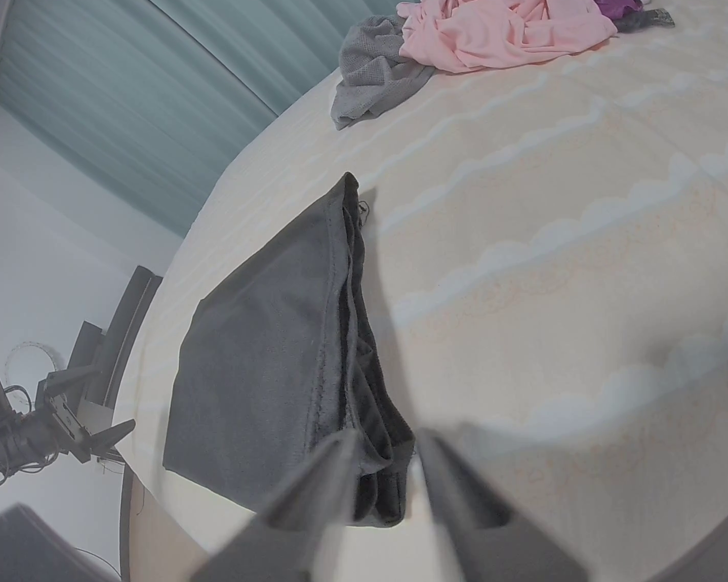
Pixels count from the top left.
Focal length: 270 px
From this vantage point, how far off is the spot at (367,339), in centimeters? Depth: 14.5 centimeters.
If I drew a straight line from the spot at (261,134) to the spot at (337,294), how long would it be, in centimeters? Just about 133.7 centimeters.
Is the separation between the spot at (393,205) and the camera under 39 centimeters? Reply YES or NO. YES
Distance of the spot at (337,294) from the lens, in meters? Looks like 0.164 meters.
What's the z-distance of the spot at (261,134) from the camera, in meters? Its depth is about 1.147 meters.
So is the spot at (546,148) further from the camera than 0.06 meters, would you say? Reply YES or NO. YES
